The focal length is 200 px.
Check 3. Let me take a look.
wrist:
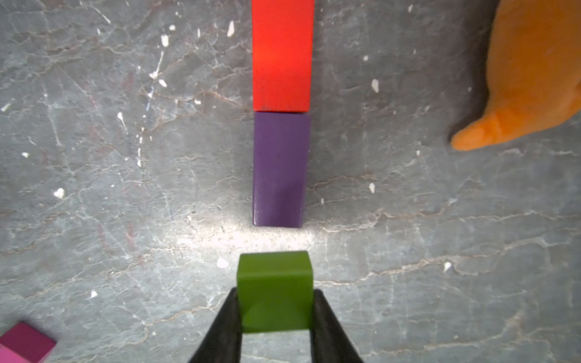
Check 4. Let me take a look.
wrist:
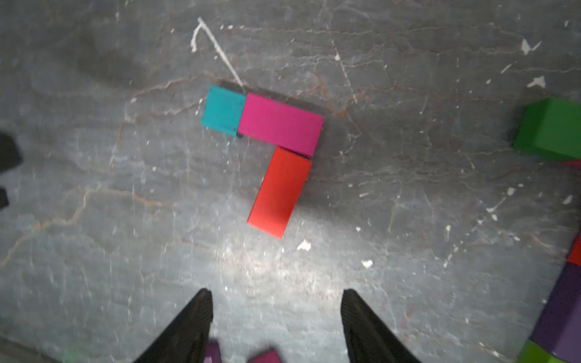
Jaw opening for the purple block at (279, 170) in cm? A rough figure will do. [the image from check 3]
3 cm

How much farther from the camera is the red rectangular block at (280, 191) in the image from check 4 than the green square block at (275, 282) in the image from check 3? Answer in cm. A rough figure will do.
7 cm

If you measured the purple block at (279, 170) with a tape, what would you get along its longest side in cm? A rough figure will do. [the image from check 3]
6 cm

